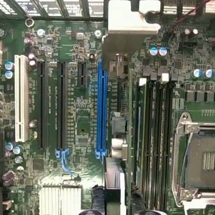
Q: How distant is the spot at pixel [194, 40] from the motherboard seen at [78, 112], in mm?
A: About 139 mm, straight-line.
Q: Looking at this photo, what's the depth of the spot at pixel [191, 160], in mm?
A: That's 253 mm.
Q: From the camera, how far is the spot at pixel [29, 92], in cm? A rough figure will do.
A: 25 cm or so.
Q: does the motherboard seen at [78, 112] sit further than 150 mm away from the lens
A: yes
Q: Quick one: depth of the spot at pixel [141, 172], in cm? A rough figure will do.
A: The spot at pixel [141, 172] sits about 25 cm away.
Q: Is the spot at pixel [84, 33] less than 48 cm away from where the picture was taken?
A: yes
